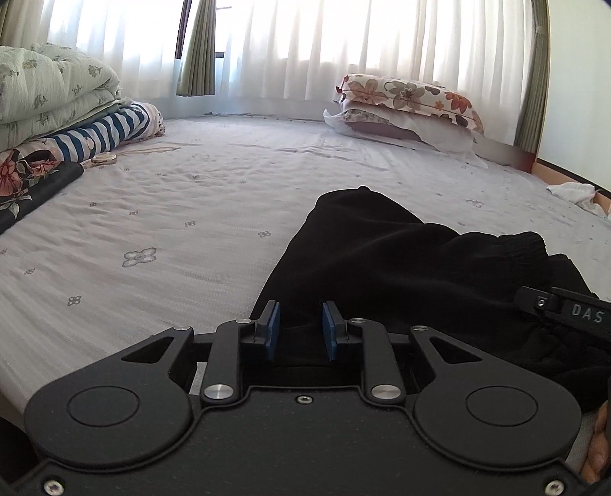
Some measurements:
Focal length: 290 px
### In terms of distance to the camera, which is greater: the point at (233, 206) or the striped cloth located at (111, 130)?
striped cloth located at (111, 130)

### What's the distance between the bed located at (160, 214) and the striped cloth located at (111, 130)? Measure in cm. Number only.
56.1

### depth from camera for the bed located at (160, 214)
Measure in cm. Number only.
31.0

